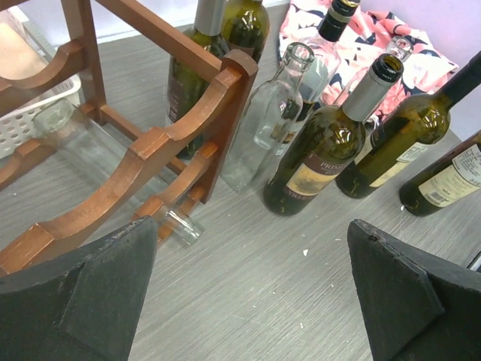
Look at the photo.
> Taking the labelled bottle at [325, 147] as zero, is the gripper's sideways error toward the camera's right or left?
left
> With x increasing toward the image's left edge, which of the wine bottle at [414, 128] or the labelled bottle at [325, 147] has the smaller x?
the wine bottle
